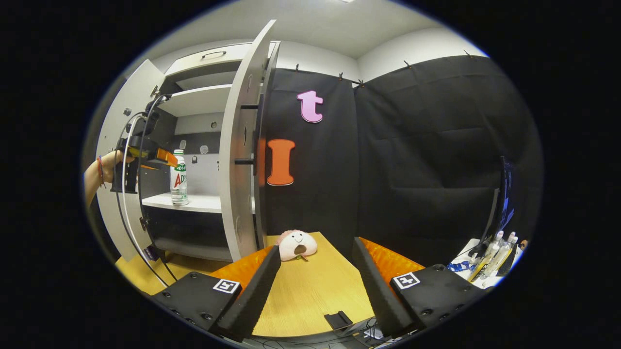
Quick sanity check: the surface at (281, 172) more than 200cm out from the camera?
no
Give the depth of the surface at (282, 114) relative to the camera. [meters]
That's 0.97m.
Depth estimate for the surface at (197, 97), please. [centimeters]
44cm.
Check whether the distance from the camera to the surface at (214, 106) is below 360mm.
no
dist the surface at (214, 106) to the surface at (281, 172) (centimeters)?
60cm
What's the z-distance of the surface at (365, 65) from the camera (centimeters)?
Its depth is about 164cm.
